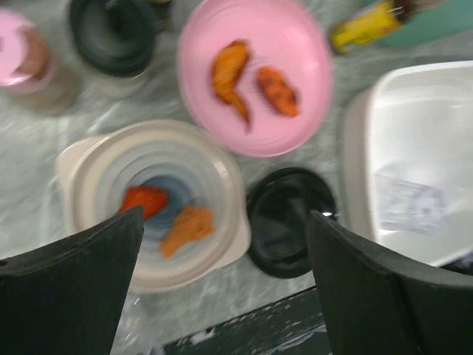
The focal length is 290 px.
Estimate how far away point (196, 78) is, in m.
0.337
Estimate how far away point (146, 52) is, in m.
0.215
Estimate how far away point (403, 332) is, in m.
0.063
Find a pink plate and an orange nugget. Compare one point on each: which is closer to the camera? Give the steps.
Pink plate: at (286, 41), depth ≈ 36.9 cm
Orange nugget: at (193, 225), depth ≈ 30.4 cm
Depths: 30.4 < 36.9
Closer to the camera: orange nugget
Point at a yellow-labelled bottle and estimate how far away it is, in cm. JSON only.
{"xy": [383, 18], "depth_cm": 31.8}
